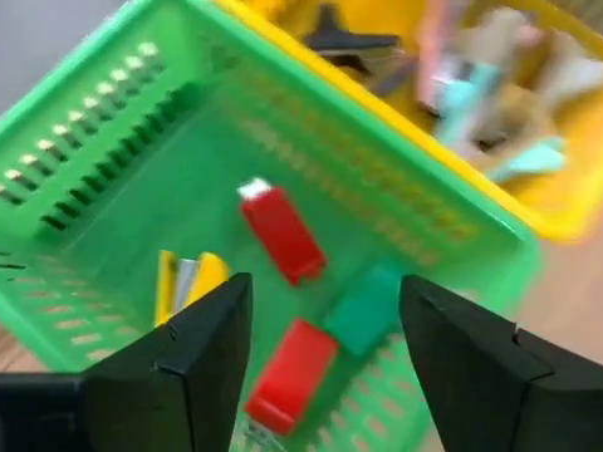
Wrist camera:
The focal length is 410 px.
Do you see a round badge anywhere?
No.
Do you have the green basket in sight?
Yes.
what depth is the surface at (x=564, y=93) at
Roughly 17.0 centimeters.
